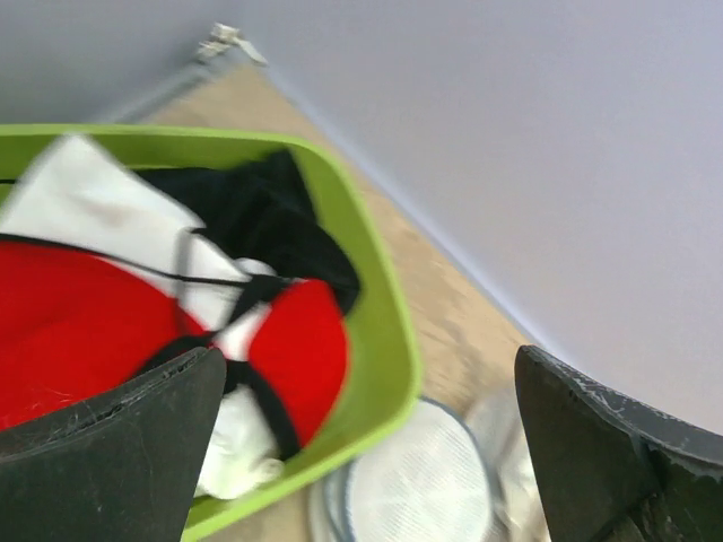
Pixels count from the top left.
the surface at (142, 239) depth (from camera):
12.2 in
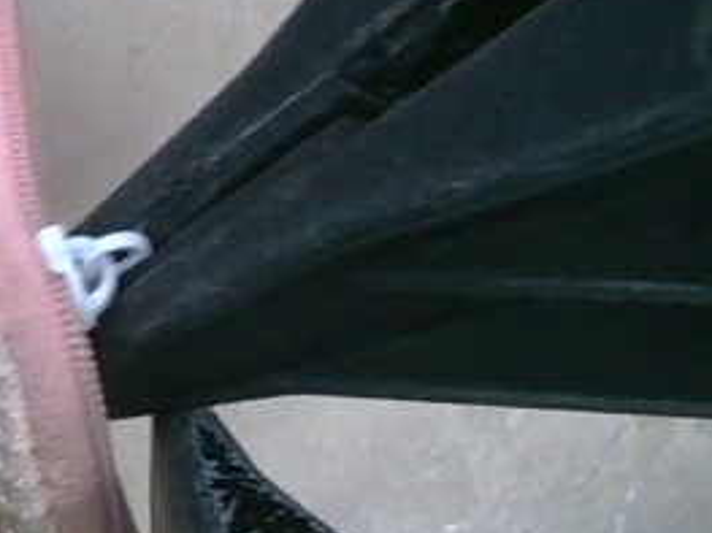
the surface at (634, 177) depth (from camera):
4.4 in
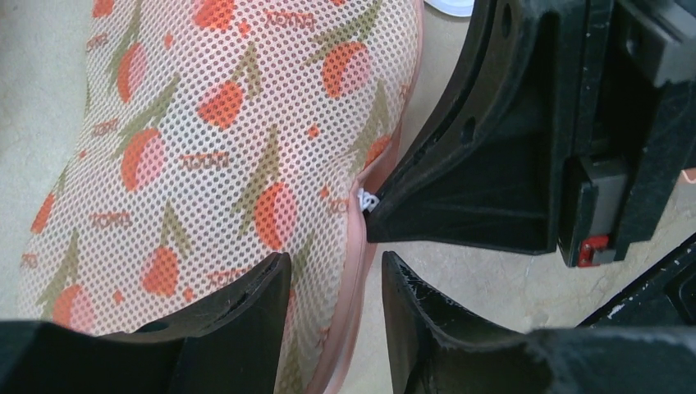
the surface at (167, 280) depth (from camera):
6.1 in
